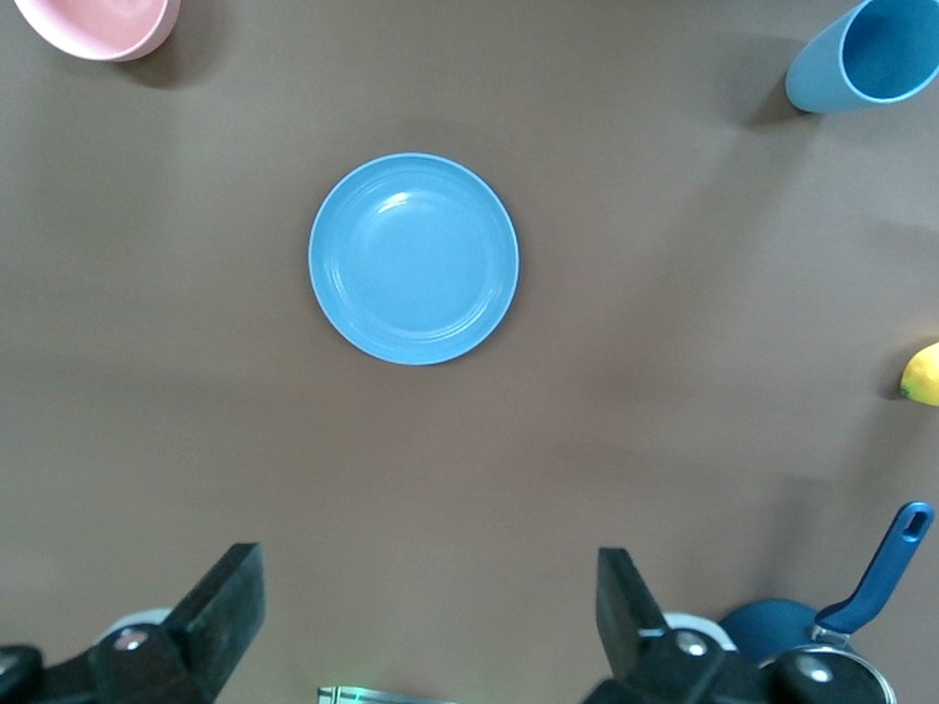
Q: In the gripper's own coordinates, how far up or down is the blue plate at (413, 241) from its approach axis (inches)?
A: 4.9 inches up
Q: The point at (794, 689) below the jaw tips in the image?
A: Yep
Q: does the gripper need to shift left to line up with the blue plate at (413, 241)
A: Yep
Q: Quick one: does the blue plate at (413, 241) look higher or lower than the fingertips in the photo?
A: Higher
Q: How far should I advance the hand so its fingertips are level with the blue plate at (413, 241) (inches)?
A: Approx. 15.8 inches
